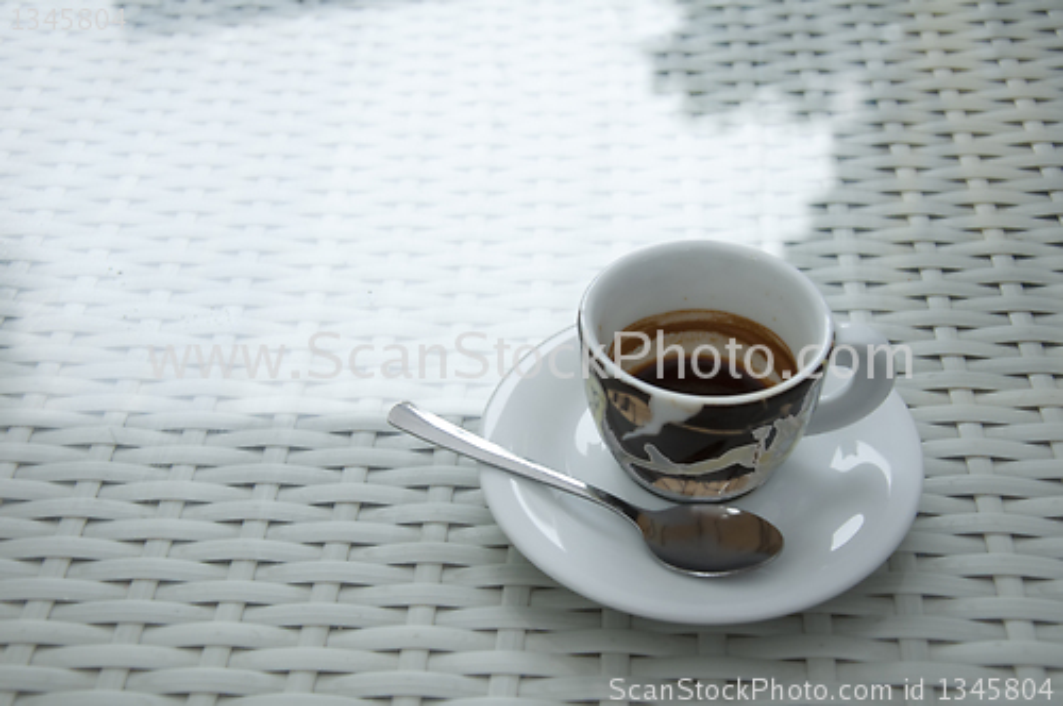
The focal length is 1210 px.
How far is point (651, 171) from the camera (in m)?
0.440
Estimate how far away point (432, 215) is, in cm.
42.7
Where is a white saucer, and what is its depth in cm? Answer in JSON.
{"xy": [609, 551], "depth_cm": 31.2}
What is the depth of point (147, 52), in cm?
49.4
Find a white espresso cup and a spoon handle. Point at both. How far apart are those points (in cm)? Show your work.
White espresso cup: pixel (730, 419), depth ≈ 29.6 cm
Spoon handle: pixel (494, 454), depth ≈ 33.0 cm
Difference across the image ≈ 6.0 cm
Depth difference = 33.0 − 29.6 = 3.4 cm
Straight-line distance = √(difference across the image² + depth difference²) = √(6.0² + 3.4²) = 6.9 cm
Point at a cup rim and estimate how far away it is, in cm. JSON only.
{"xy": [706, 398], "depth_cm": 29.3}
